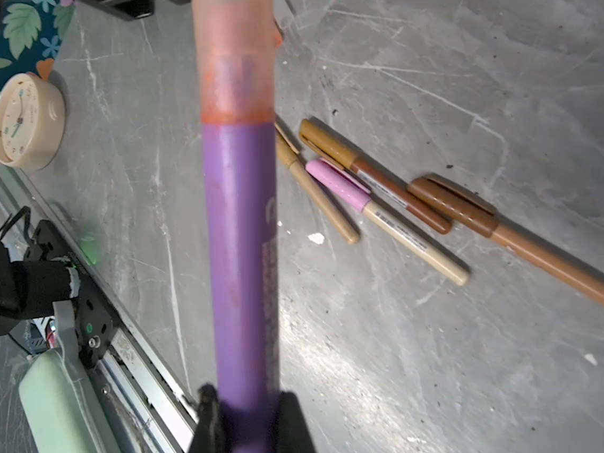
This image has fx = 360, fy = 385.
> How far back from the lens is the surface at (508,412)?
~9.9in
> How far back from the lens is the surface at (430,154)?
~10.8in
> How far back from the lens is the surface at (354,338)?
~11.3in
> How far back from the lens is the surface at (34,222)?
~18.2in
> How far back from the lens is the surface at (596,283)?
~9.1in
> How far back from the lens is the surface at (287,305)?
~12.2in
